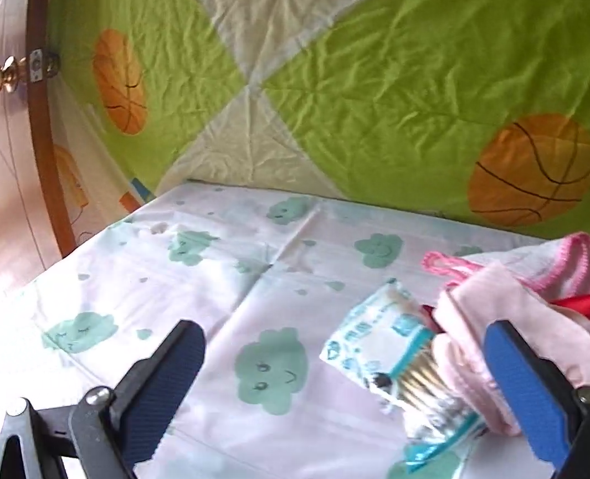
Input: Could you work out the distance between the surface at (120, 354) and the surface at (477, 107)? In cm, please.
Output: About 36.3cm.
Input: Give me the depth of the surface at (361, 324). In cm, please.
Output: About 19.3cm.
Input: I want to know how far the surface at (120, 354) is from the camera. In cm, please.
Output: About 20.4cm.
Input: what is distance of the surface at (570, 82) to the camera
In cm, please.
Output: About 21.4cm.
